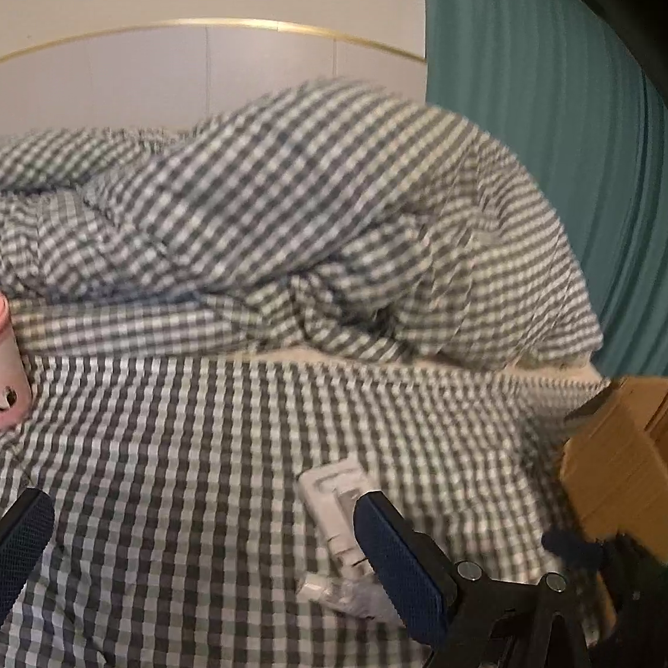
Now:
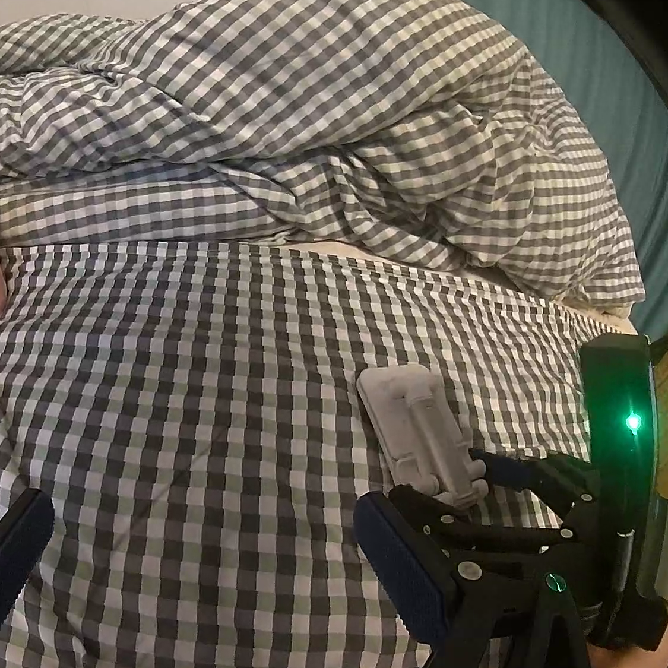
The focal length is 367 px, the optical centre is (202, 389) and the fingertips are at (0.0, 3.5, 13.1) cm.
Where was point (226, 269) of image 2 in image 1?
[206, 384]
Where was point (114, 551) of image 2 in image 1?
[125, 594]
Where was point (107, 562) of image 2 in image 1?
[120, 602]
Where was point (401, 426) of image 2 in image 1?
[331, 513]
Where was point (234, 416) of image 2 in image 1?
[208, 503]
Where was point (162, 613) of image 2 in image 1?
[159, 635]
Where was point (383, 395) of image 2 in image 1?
[318, 489]
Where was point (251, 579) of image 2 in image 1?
[219, 613]
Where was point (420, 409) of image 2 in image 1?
[348, 494]
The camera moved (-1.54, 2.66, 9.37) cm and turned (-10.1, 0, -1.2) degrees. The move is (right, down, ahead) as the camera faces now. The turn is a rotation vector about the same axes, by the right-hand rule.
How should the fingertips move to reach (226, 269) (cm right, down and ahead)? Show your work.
In image 1: (206, 384)
Lens distortion: too large to triangulate
Estimated depth ≈ 30.5 cm
Right of the camera ≈ 2.0 cm
Down from the camera ≈ -10.4 cm
From the fingertips = (right, down, depth) - fingertips = (2.0, -10.4, 30.5) - (0.0, 3.5, 13.1) = (2.0, -13.9, 17.4) cm
Between the fingers? no
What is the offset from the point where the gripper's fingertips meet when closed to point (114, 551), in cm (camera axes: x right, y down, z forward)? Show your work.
In image 1: (125, 594)
Lens distortion: too large to triangulate
Estimated depth ≈ 17.2 cm
Right of the camera ≈ -4.6 cm
Down from the camera ≈ 8.3 cm
From the fingertips = (right, down, depth) - fingertips = (-4.6, 8.3, 17.2) - (0.0, 3.5, 13.1) = (-4.6, 4.8, 4.1) cm
Between the fingers? no
